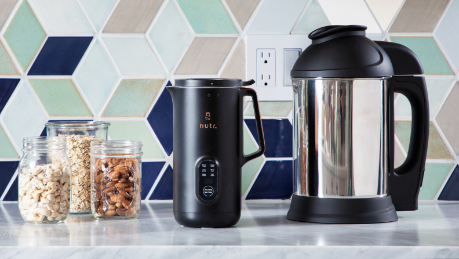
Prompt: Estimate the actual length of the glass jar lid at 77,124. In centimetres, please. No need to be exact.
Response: Approximately 11 centimetres.

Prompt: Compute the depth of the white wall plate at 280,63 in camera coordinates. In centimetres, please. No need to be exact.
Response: Approximately 114 centimetres.

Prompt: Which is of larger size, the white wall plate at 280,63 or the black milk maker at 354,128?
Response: The black milk maker.

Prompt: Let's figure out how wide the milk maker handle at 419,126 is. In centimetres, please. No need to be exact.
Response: Approximately 6 centimetres.

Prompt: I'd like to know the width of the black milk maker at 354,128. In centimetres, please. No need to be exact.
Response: Approximately 21 centimetres.

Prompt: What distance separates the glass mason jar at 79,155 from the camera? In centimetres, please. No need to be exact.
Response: Approximately 102 centimetres.

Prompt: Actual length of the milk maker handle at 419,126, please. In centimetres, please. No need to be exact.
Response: Approximately 26 centimetres.

